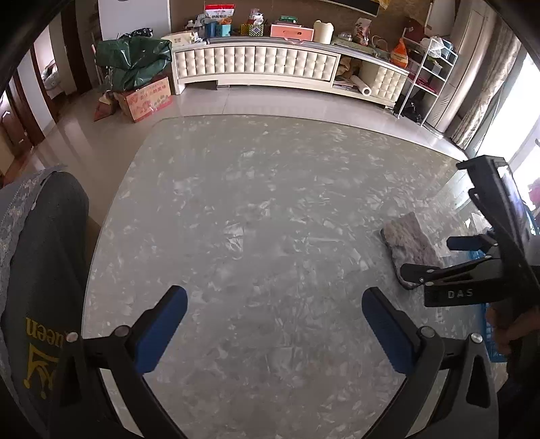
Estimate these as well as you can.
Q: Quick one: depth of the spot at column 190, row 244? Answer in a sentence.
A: The photo places the spot at column 190, row 244 at a depth of 20.1 cm.
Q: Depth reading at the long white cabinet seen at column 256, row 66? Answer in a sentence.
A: The z-distance from the camera to the long white cabinet seen at column 256, row 66 is 104.7 cm.
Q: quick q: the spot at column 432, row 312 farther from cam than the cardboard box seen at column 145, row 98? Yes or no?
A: No.
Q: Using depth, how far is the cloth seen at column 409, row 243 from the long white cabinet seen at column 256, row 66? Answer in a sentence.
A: A string stretched from the cloth seen at column 409, row 243 to the long white cabinet seen at column 256, row 66 would measure 137.9 cm.
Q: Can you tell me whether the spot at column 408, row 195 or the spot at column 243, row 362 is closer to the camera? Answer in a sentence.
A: Between the spot at column 408, row 195 and the spot at column 243, row 362, the lens is nearest to the spot at column 243, row 362.
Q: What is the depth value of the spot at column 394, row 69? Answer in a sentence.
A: The spot at column 394, row 69 has a depth from the camera of 97.6 cm.
